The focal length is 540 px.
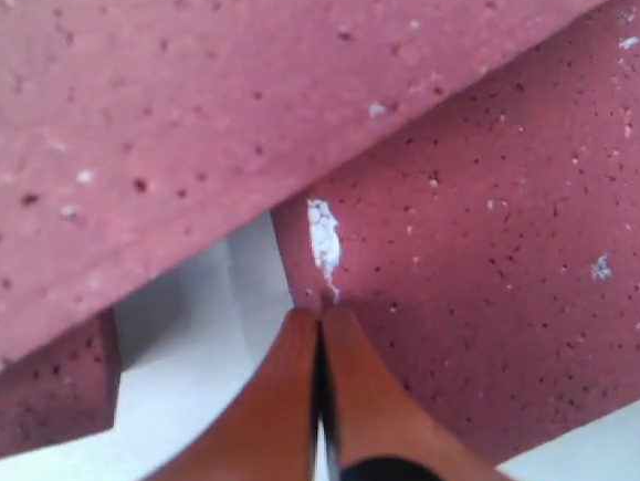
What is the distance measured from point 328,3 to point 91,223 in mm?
43

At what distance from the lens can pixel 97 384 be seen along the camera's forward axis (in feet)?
0.356

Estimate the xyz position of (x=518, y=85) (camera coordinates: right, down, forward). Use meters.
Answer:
(0.052, -0.041, 0.143)

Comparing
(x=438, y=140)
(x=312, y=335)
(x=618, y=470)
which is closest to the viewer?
(x=312, y=335)

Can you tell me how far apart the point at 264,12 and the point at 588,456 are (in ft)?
0.677

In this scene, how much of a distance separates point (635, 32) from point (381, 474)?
15.1cm

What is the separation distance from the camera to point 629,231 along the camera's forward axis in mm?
154

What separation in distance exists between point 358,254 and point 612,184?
0.256 ft

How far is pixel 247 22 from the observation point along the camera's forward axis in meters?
0.071

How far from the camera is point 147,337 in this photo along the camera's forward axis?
16.1cm

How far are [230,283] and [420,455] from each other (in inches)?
4.29

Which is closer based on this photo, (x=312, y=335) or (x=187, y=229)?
(x=187, y=229)

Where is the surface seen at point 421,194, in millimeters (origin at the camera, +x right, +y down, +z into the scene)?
(25, -11, 133)

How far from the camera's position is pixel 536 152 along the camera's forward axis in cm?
14.4

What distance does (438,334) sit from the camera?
0.135m

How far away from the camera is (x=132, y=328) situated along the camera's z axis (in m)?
0.160

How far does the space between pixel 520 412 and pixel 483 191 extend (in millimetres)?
56

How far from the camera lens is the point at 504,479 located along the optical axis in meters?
0.063

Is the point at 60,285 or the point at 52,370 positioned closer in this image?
the point at 60,285

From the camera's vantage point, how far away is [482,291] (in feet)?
0.455

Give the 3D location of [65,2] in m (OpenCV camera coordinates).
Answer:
(-0.030, -0.028, 0.064)

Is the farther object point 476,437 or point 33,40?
point 476,437

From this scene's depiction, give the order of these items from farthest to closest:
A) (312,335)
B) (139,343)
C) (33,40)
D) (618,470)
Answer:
(618,470), (139,343), (312,335), (33,40)
